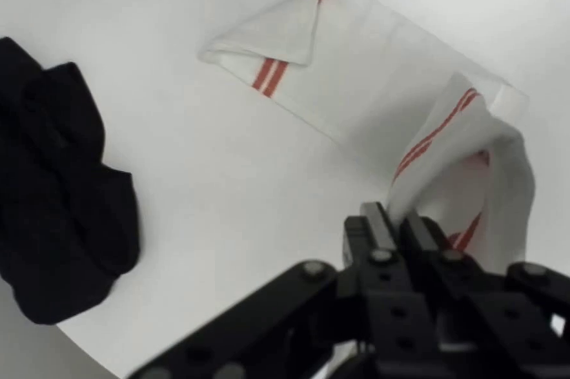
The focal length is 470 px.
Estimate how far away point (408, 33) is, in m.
0.474
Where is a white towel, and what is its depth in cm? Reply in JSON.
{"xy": [345, 62], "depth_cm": 50.0}
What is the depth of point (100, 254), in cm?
61.1
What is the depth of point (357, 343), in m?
0.123
